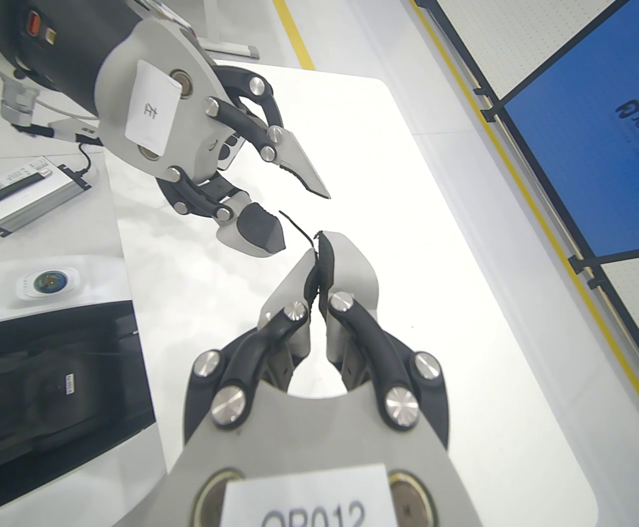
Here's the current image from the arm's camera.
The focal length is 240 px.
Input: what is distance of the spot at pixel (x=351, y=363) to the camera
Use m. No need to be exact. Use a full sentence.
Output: Looking through the camera, the spot at pixel (x=351, y=363) is about 0.08 m away.
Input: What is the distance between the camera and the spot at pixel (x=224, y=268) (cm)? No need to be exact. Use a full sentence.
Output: The distance between the lens and the spot at pixel (x=224, y=268) is 30 cm.
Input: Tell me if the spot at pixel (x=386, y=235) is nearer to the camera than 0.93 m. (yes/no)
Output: yes
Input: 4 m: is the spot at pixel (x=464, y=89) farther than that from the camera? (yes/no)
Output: no
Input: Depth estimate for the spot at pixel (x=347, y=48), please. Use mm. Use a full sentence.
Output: In this image, the depth of the spot at pixel (x=347, y=48) is roughly 1628 mm.
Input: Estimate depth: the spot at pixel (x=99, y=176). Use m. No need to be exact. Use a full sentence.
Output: Along the camera's viewing axis, the spot at pixel (x=99, y=176) is 0.89 m out.
